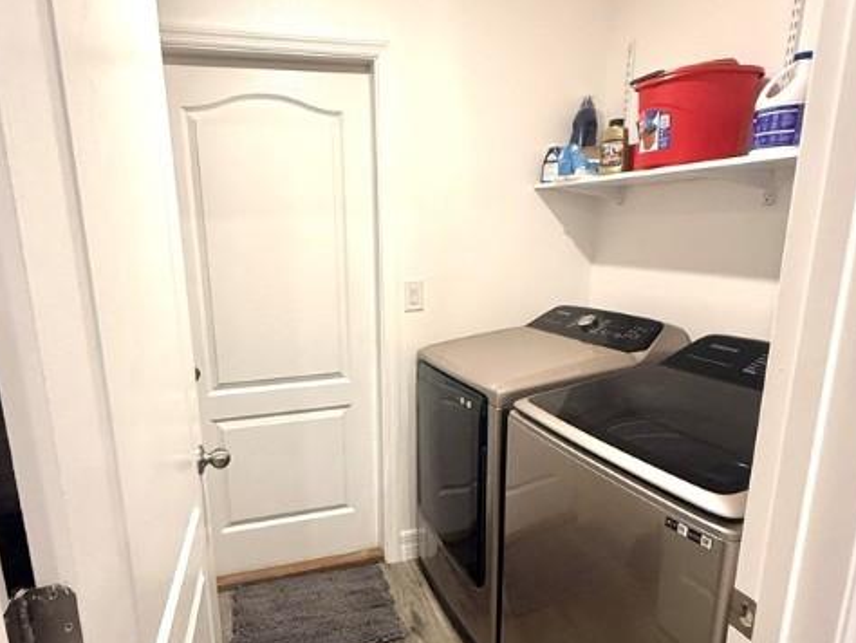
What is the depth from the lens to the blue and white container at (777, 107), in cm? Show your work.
Opposite edges: (797, 52), (781, 149)
Physical size across the view ~ 22.9 cm
Size in the image = sqrt((797 - 781)**2 + (149 - 52)**2) = 98 px
Focal length ~ 560 px
Depth = focal length * physical size / size in the image = 560 * 22.9 / 98 = 130.9 cm
